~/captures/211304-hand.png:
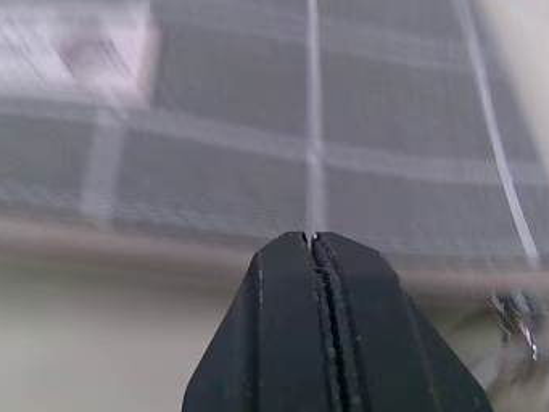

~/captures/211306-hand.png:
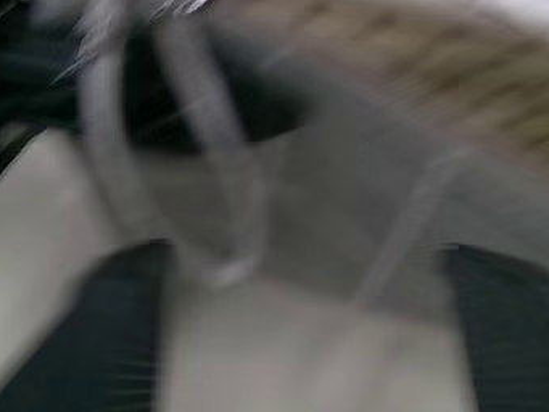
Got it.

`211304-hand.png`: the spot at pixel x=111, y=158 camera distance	113 millimeters.
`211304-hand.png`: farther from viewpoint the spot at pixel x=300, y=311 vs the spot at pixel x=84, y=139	The spot at pixel x=84, y=139.
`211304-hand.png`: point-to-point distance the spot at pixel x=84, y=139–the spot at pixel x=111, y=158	7 millimeters.
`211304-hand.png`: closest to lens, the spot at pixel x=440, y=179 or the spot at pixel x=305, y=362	The spot at pixel x=305, y=362.
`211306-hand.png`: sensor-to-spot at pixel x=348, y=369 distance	207 millimeters.
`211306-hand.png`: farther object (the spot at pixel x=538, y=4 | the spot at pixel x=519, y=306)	The spot at pixel x=538, y=4.
